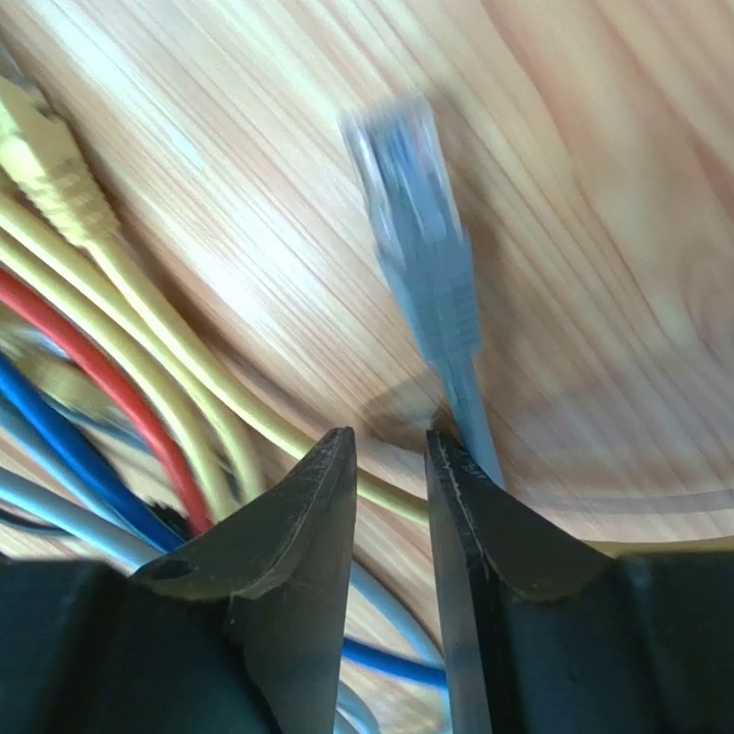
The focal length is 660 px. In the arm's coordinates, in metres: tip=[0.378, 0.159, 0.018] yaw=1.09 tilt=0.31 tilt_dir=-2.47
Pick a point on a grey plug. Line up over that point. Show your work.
Grey plug: pixel (416, 176)
Going straight down, the gripper lands at: (398, 432)
Offset right in the picture ≈ 0.005 m
Offset up in the picture ≈ 0.067 m
Picture right, in the arm's axes = (cos(yaw), sin(yaw)) = (cos(1.09), sin(1.09)) = (0.462, 0.887)
Picture up, in the arm's axes = (-sin(yaw), cos(yaw)) = (-0.887, 0.462)
Move = offset right × picture right + offset up × picture up = 0.005 × (0.462, 0.887) + 0.067 × (-0.887, 0.462) = (-0.057, 0.035) m
Target = tip + move = (0.378, 0.159) + (-0.057, 0.035) = (0.321, 0.194) m
Distance to move = √((-0.057)² + 0.035²) = 0.067 m
Lined up before the move (within 0.02 m)? 0.067 ≥ 0.02, so no
